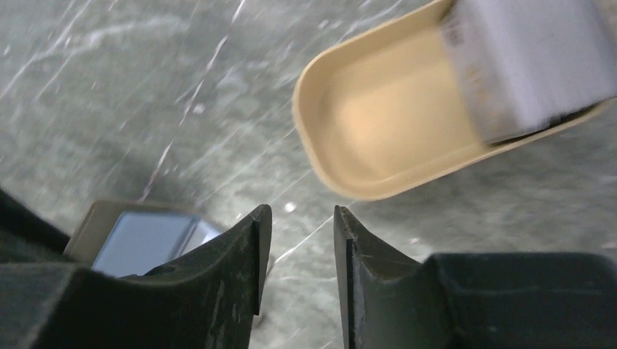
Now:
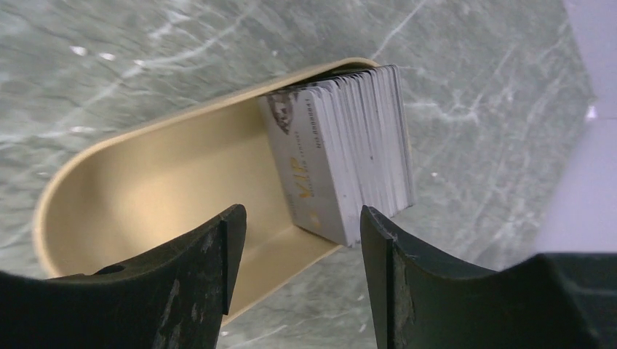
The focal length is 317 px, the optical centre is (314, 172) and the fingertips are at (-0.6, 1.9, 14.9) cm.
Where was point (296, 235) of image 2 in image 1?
[478, 150]
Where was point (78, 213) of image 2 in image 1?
[317, 116]
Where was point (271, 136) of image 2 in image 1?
[449, 57]
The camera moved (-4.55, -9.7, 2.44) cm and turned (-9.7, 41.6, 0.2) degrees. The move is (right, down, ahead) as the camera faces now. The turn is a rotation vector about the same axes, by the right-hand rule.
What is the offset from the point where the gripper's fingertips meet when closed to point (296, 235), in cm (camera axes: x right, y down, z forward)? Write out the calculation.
In image 1: (478, 150)
Lens distortion: small
Without the rotation = (478, 150) rotated by (9.7, -41.6, -0.2) degrees = (234, 97)
Parallax in y = 97 − 235 = -138 px
Pixels from centre = 97 − 172 = -75 px
Depth = (focal length × move down − pixels from centre × move ahead) / parallax = (317 × (-9.7) − (-75) × 2.44) / (-138) = (-3074.9 − (-183)) / (-138) = -2891.9 / (-138) = 21.0 cm
Right of the camera = (x − centre x) × depth / focal length = (296 − 314) × 21.0 / 317 = -1.2 cm
Down from the camera = (y − centre y) × depth / focal length = (235 − 172) × 21.0 / 317 = 4.2 cm
From the fingertips = (right, down, depth) − fingertips = (-1.2, 4.2, 21.0) − (-0.6, 1.9, 14.9) = (-0.6, 2.3, 6.1) cm
Would the fingertips close on that exact spot? no
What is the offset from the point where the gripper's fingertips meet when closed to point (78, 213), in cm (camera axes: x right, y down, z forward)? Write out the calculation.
In image 1: (317, 116)
Lens distortion: small
Without the rotation = (317, 116) rotated by (9.7, -41.6, -0.2) degrees = (28, 26)
Parallax in y = 26 − 213 = -187 px
Pixels from centre = 26 − 172 = -146 px
Depth = (focal length × move down − pixels from centre × move ahead) / parallax = (317 × (-9.7) − (-146) × 2.44) / (-187) = (-3074.9 − (-356.24)) / (-187) = -2718.66 / (-187) = 14.5 cm
Right of the camera ≈ -11.0 cm
Down from the camera ≈ 1.9 cm
From the fingertips = (right, down, depth) − fingertips = (-11.0, 1.9, 14.5) − (-0.6, 1.9, 14.9) = (-10.4, 0.0, -0.4) cm
Would the fingertips close on that exact spot? no
